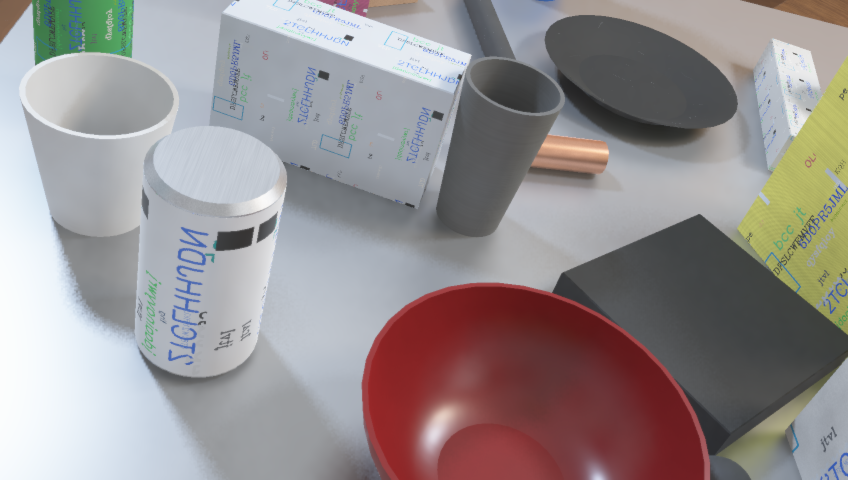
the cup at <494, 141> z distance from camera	554 mm.
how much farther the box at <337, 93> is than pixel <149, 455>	150 mm.
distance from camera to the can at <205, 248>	404 mm.
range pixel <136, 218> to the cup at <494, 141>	224 mm.
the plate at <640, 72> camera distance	860 mm.
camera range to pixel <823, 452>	508 mm.
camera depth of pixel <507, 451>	480 mm.
